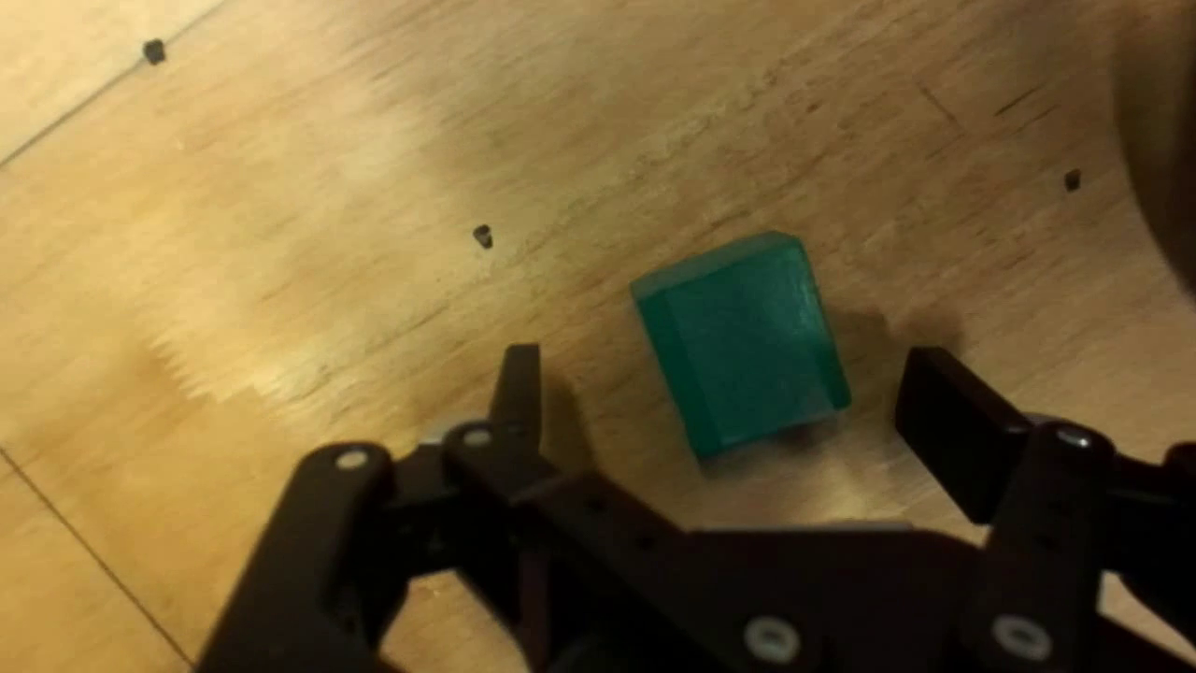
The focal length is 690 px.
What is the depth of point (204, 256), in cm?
17.4
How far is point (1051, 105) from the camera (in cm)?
16.0
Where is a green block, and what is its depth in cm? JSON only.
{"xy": [729, 305], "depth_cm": 14.3}
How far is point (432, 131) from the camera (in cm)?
16.7
